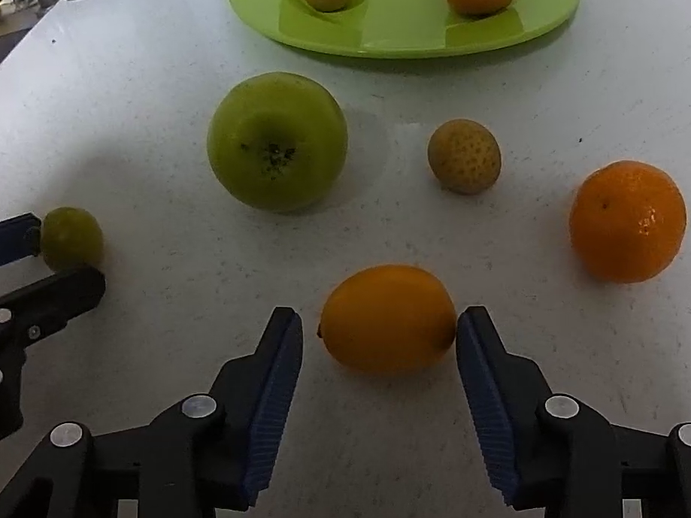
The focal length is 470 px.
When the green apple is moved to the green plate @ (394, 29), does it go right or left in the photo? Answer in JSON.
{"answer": "right"}
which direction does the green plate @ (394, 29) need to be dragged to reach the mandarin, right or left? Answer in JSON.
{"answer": "right"}
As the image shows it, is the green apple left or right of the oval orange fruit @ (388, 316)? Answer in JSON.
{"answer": "left"}
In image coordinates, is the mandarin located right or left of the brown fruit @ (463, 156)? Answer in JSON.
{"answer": "right"}
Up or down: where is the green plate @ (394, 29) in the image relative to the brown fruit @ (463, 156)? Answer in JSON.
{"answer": "up"}
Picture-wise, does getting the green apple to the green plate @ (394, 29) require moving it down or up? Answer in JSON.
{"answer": "up"}
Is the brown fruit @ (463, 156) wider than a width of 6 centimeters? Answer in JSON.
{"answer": false}
